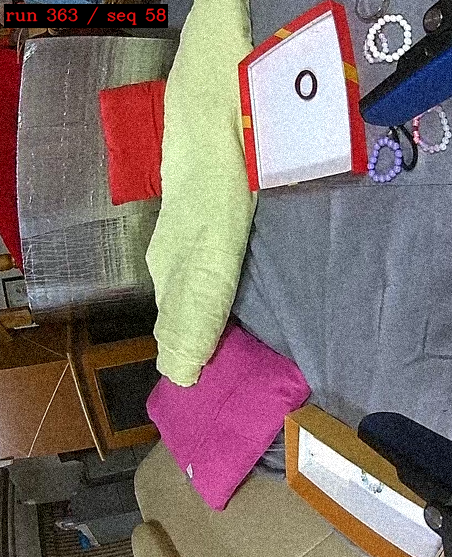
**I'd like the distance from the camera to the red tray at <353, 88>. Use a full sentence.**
Seen from the camera, the red tray at <353, 88> lies at a depth of 358 millimeters.

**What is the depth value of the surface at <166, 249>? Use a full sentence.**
The z-distance from the camera to the surface at <166, 249> is 863 millimeters.

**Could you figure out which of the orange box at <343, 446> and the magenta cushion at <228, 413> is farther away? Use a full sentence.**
Of the orange box at <343, 446> and the magenta cushion at <228, 413>, the one with the larger depth is the magenta cushion.

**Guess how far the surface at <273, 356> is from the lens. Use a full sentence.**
The camera sees the surface at <273, 356> at a depth of 644 millimeters.

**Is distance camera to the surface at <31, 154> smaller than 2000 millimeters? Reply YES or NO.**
YES

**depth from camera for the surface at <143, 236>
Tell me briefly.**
The depth of the surface at <143, 236> is 1208 millimeters.

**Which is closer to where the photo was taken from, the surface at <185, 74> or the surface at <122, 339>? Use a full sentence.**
Between the surface at <185, 74> and the surface at <122, 339>, the one closer to the camera is the surface at <185, 74>.

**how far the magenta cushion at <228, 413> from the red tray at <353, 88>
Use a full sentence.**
The segment joining the magenta cushion at <228, 413> and the red tray at <353, 88> has a length of 600 millimeters.

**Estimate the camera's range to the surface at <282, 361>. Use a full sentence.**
In this image, the depth of the surface at <282, 361> is roughly 625 millimeters.

